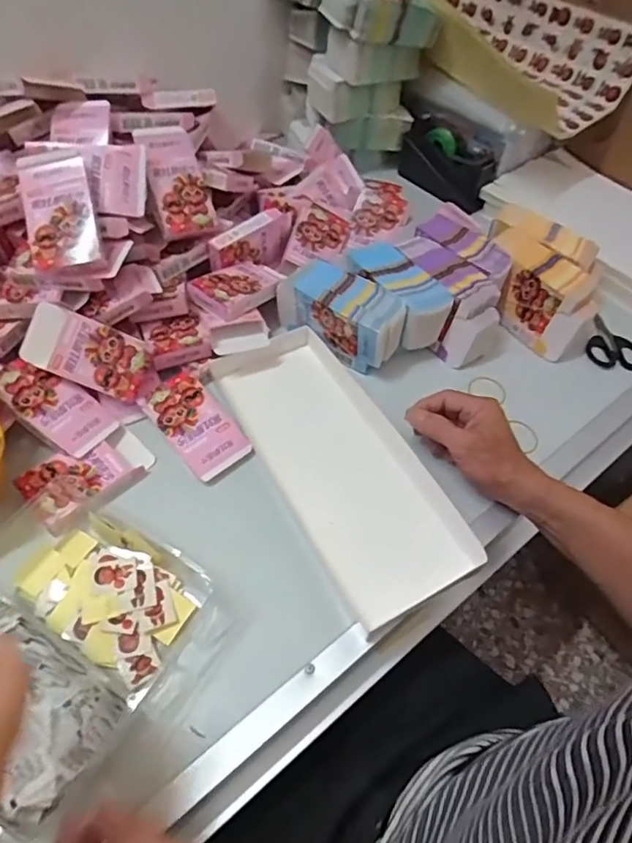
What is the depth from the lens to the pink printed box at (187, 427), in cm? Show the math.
Edges: (157, 382), (228, 469)
Real size parallel to the image plane ≈ 11.7 cm
Apparent size = sqrt((228 - 157)^2 + (469 - 382)^2) = 112 px
Focal length ≈ 550 px
Depth = focal length * real size / apparent size = 550 * 11.7 / 112 = 57.5 cm
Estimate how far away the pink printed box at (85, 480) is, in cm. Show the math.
Edges: (26, 506), (136, 437)
Real size parallel to the image plane ≈ 12.8 cm
Apparent size = sqrt((136 - 26)^2 + (506 - 437)^2) = 130 px
Depth = focal length * real size / apparent size = 550 * 12.8 / 130 = 54.2 cm
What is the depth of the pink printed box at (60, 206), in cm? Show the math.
Edges: (47, 162), (69, 267)
Real size parallel to the image plane ≈ 10.5 cm
Apparent size = sqrt((69 - 47)^2 + (267 - 162)^2) = 107 px
Depth = focal length * real size / apparent size = 550 * 10.5 / 107 = 54.0 cm
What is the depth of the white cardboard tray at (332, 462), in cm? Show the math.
Edges: (272, 339), (434, 595)
Real size parallel to the image plane ≈ 31.2 cm
Apparent size = sqrt((434 - 272)^2 + (595 - 339)^2) = 303 px
Depth = focal length * real size / apparent size = 550 * 31.2 / 303 = 56.6 cm
